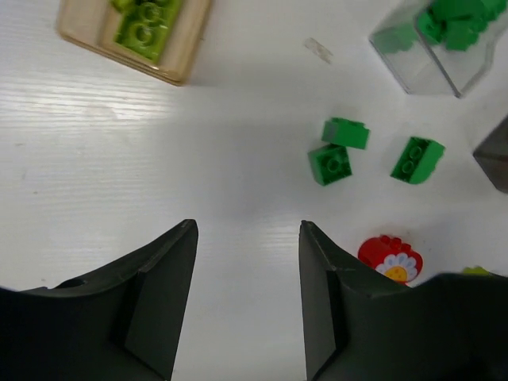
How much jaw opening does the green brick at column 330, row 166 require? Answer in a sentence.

The span of the green brick at column 330, row 166 from edge to edge is 3.5 cm.

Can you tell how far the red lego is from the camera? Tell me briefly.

The scene depth at the red lego is 32.6 cm.

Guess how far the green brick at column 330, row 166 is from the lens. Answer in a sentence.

Measured from the camera, the green brick at column 330, row 166 is 30.1 cm away.

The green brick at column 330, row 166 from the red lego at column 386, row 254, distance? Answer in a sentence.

The actual distance between the green brick at column 330, row 166 and the red lego at column 386, row 254 is close to 11.4 cm.

